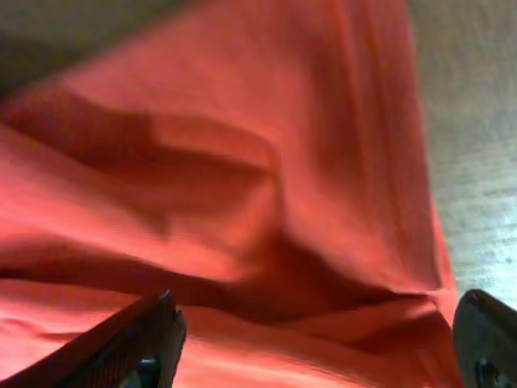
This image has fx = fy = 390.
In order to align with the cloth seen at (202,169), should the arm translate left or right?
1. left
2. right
1. left
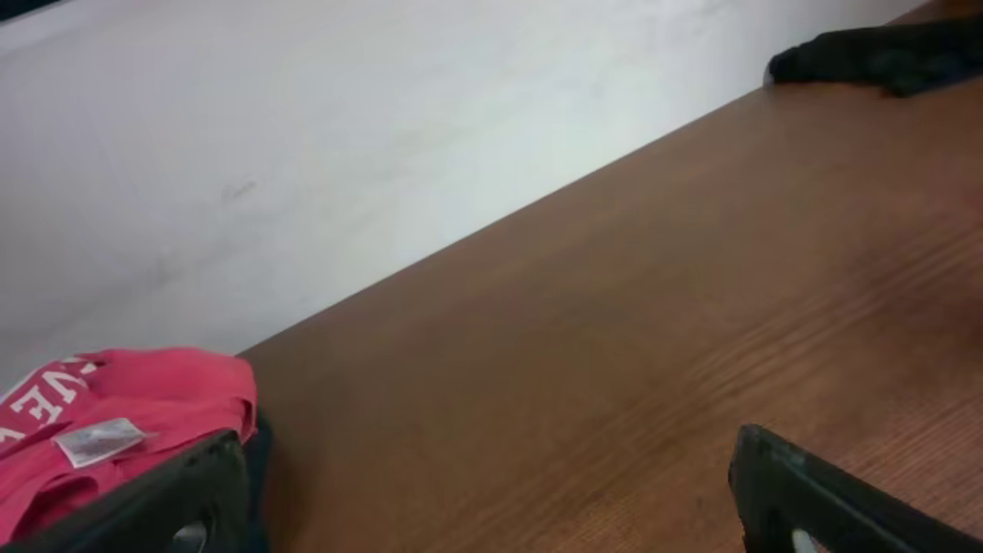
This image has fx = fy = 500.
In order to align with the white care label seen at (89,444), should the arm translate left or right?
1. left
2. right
1. left
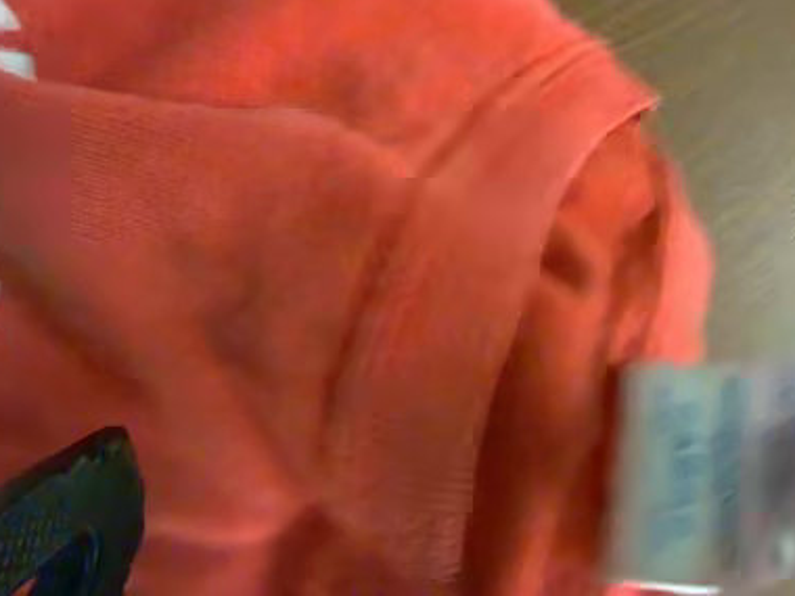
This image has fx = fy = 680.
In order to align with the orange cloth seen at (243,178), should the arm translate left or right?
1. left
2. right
1. left
